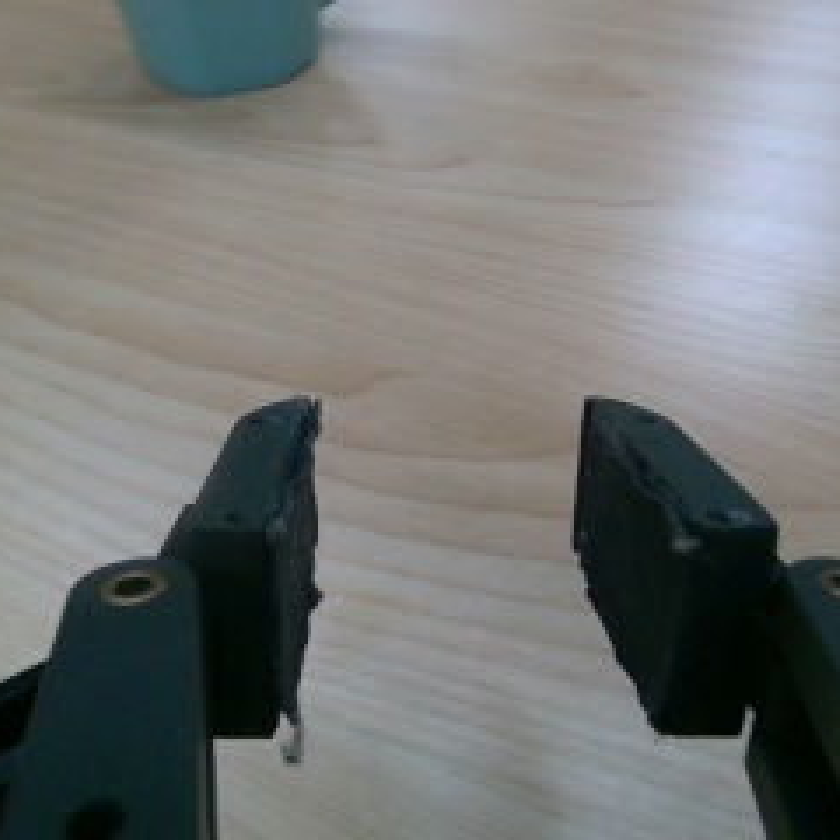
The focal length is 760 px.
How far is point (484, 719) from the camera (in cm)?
14.1
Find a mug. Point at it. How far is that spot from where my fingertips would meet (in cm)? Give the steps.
Where the fingertips would meet: pixel (447, 463), depth ≈ 11.2 cm
Mug: pixel (222, 47), depth ≈ 27.0 cm
Forward = object depth - fingertip depth = 27.0 - 11.2 = 15.8 cm
Right of the fingertips ≈ -6.8 cm
Down from the fingertips ≈ -13.9 cm
Total distance = sqrt(forward^2 + right^2 + down^2) = sqrt(15.8^2 + (-6.8)^2 + (-13.9)^2) = 22.1 cm
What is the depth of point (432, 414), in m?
0.187
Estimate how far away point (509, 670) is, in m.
0.147
